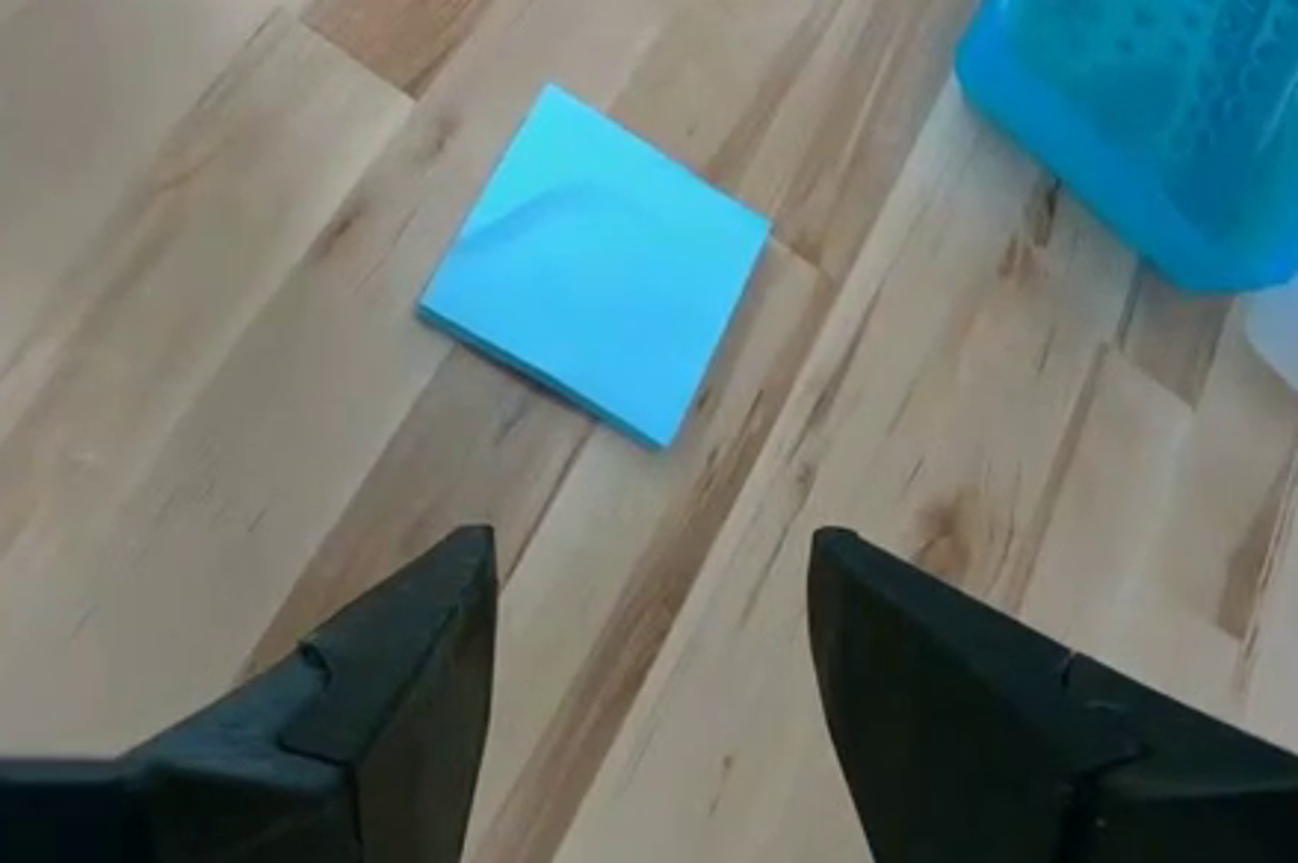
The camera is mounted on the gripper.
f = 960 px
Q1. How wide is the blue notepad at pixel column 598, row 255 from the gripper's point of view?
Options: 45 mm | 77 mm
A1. 77 mm

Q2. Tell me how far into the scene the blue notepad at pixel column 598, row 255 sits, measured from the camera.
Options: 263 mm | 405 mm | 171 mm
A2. 263 mm

